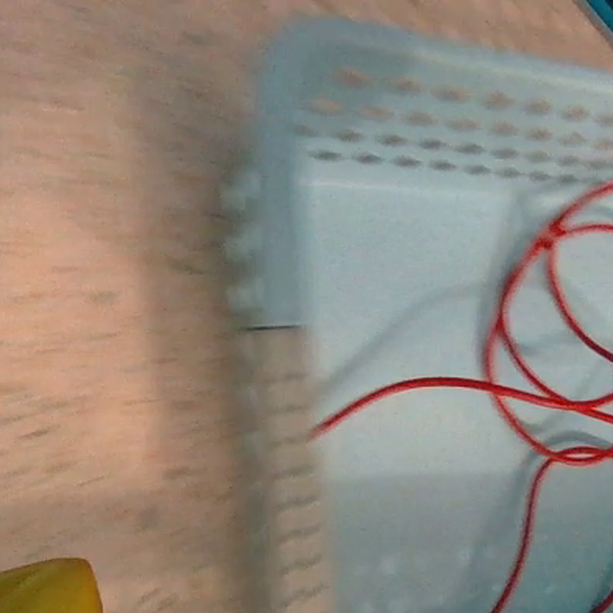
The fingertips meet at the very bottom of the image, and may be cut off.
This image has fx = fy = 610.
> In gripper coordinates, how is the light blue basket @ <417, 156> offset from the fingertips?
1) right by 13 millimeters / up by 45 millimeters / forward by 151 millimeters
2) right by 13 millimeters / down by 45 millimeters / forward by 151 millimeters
1)
